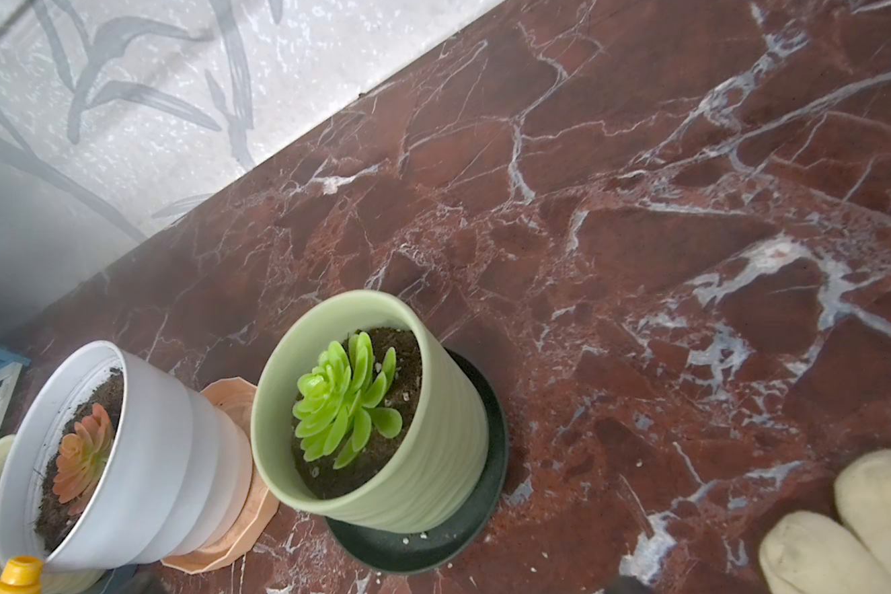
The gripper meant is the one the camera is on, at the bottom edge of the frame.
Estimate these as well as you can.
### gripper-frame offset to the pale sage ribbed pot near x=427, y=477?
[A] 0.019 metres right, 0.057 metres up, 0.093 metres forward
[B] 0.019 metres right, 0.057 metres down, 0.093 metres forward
B

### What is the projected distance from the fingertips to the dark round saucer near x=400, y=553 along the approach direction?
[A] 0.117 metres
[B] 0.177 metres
A

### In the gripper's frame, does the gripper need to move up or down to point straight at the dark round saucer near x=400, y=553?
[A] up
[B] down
B

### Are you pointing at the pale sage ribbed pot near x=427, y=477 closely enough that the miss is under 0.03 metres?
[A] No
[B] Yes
A

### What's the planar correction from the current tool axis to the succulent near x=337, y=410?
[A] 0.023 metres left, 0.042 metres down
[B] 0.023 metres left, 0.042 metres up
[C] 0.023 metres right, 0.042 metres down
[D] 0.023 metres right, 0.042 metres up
A

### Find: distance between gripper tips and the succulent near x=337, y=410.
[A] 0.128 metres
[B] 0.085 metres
A

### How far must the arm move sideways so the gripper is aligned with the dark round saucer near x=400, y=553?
0.009 metres right.

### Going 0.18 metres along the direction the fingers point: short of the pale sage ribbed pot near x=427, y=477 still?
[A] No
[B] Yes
A

